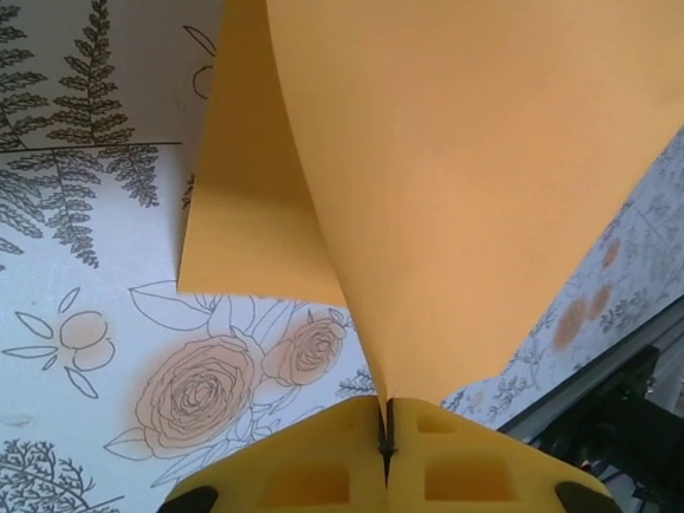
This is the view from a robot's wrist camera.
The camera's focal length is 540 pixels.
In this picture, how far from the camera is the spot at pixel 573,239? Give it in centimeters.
About 13.1 cm from the camera.
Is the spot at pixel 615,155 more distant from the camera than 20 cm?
Nope.
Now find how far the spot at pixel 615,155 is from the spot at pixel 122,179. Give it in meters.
It's about 0.113 m.
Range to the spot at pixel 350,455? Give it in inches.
About 2.8 in.
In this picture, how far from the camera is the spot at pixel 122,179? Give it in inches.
The depth is 5.0 in.
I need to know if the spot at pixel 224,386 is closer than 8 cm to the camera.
Nope.
